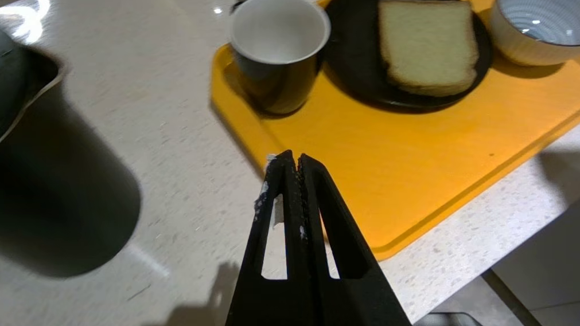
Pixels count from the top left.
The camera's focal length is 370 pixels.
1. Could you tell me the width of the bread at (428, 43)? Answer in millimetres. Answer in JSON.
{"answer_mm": 108}
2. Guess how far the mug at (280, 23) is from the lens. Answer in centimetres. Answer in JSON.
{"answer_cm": 37.2}
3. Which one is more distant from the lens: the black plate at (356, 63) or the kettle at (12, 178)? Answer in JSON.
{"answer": "black plate"}
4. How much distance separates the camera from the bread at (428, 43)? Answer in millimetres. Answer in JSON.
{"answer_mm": 423}
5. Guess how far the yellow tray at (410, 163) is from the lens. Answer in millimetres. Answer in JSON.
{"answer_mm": 381}
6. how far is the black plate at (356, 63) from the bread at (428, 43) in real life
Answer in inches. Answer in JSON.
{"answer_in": 3.3}
